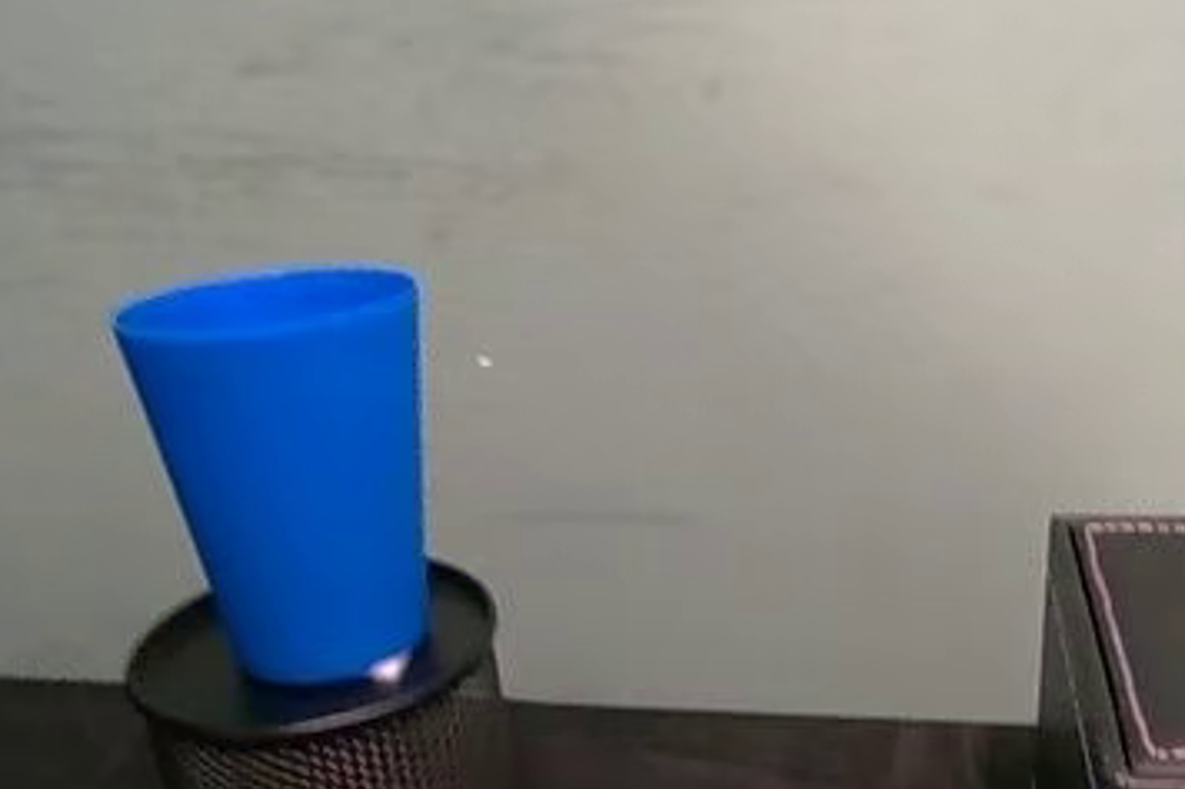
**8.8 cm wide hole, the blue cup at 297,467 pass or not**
Yes.

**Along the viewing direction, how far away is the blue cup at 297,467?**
26.4 cm.

